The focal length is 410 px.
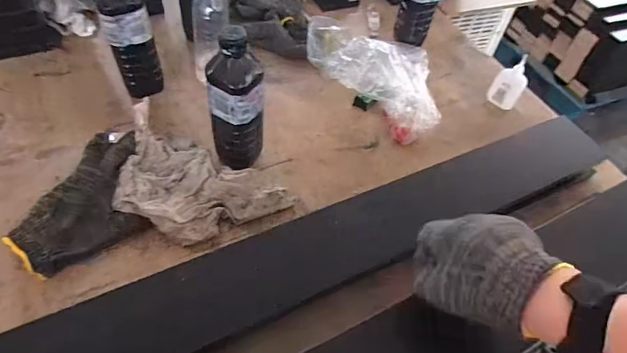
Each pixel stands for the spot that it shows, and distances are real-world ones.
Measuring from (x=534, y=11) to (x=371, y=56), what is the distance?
1.58 m

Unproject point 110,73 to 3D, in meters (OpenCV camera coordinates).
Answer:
(-0.332, -0.168, 0.666)

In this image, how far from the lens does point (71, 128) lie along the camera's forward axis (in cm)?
59.9

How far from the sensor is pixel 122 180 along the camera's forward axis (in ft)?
1.63

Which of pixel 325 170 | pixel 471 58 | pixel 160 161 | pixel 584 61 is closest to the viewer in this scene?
pixel 160 161

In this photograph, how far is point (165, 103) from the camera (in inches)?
25.11

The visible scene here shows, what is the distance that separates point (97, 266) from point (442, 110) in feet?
1.82

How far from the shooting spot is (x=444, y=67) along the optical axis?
29.54 inches

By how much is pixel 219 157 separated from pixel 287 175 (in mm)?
102

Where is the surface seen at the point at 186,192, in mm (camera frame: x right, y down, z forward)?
(-163, 20, 527)

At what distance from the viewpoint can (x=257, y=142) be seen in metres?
0.57

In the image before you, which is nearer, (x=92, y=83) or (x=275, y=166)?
(x=275, y=166)

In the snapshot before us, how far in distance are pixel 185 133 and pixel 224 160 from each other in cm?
7.8

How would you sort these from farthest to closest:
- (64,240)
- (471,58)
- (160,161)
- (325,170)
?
(471,58) > (325,170) > (160,161) > (64,240)

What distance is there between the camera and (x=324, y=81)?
706 millimetres

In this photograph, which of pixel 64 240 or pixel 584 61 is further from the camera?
pixel 584 61

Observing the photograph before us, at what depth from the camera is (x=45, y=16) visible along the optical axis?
0.67m

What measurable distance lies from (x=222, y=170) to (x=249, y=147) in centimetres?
4.6

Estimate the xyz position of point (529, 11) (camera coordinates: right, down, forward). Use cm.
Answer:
(99.4, -76.0, 185.1)

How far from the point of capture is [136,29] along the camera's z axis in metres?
0.55

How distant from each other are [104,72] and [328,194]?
42.2 cm

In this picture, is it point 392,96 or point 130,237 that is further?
point 392,96

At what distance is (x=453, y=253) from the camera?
1.085 ft
